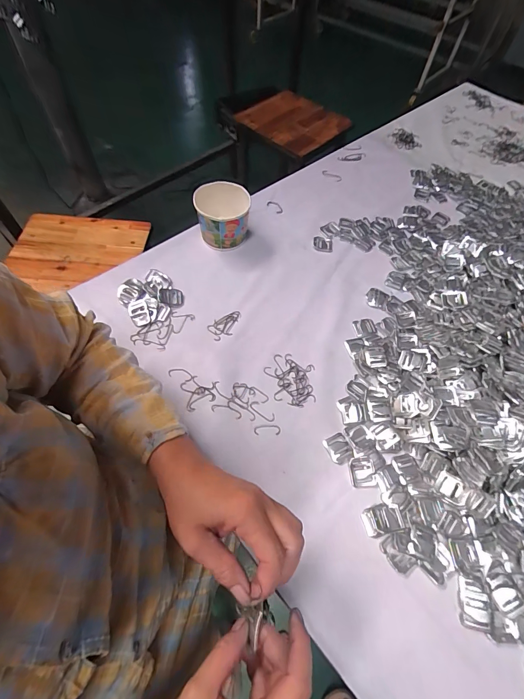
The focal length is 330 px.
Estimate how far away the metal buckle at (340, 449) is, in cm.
43.1
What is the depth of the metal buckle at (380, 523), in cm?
38.8
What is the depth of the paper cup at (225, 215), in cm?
57.8
